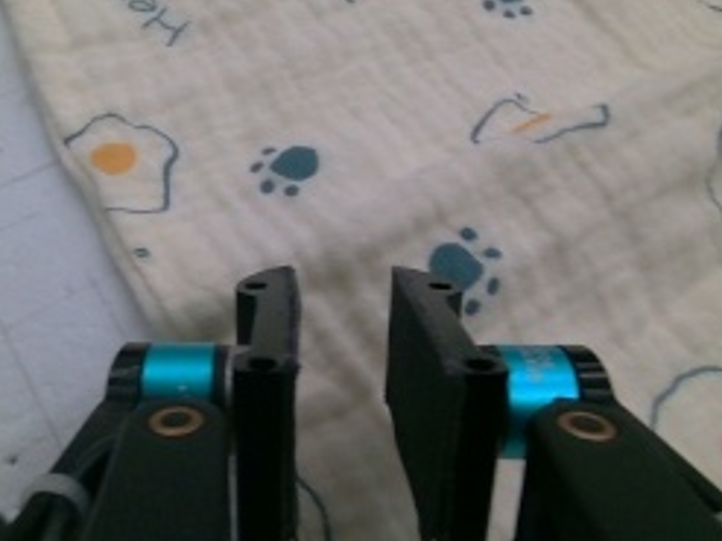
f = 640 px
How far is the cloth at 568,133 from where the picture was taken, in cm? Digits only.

15.6

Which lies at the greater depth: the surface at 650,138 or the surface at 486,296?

surface at 650,138

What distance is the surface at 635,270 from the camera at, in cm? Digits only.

14.5

